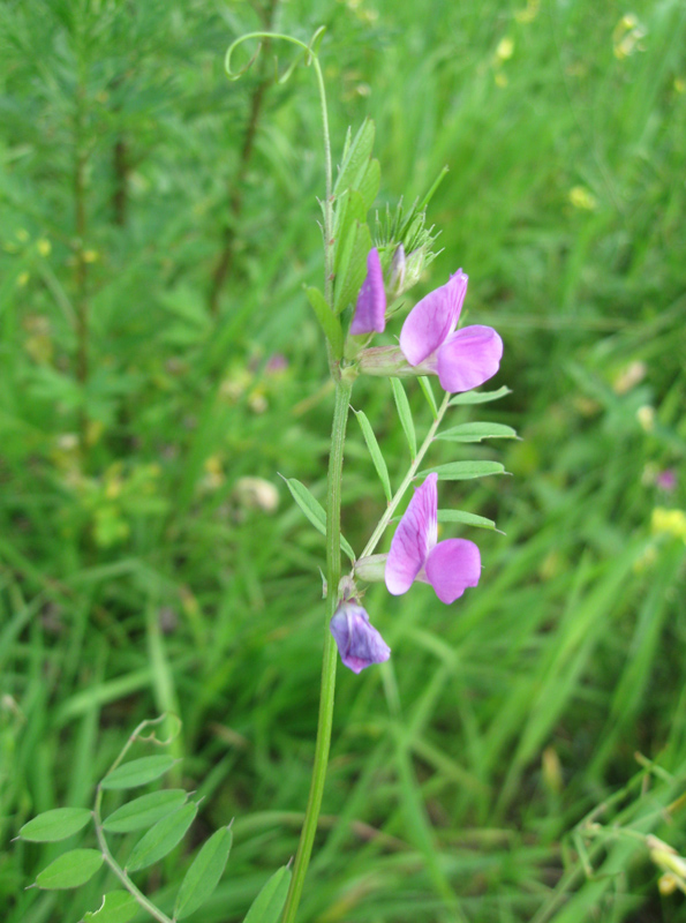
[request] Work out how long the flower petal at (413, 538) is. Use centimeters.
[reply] About 1.9 cm.
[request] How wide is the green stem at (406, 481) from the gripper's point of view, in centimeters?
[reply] About 0.1 cm.
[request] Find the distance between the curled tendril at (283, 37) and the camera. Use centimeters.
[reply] About 15.9 cm.
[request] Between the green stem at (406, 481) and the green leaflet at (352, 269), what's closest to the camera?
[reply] The green leaflet.
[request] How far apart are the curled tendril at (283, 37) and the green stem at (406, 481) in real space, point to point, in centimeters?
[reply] About 7.3 cm.
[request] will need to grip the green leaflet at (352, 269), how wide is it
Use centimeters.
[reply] About 0.4 cm.
